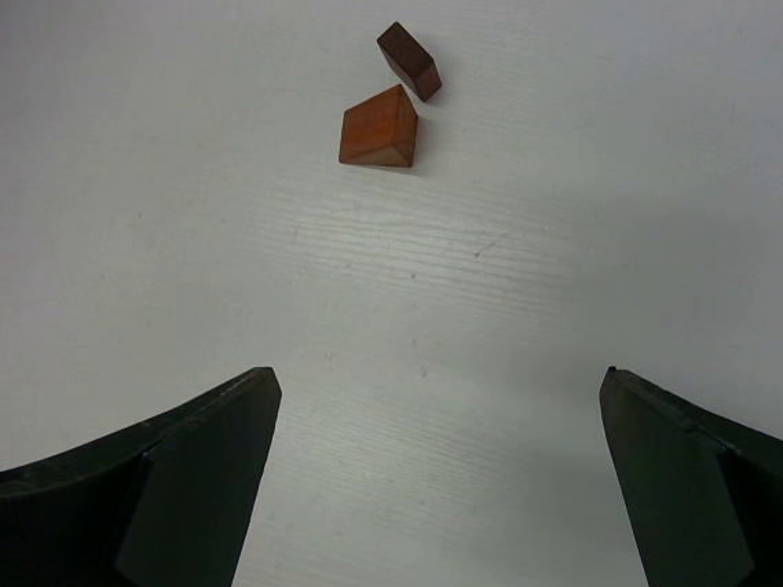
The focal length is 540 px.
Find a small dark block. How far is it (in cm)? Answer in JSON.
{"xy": [409, 61], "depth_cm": 26.3}
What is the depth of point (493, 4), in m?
0.287
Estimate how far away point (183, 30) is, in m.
0.316
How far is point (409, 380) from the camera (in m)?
0.287
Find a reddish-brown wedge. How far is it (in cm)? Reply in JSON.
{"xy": [379, 128], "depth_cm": 26.4}
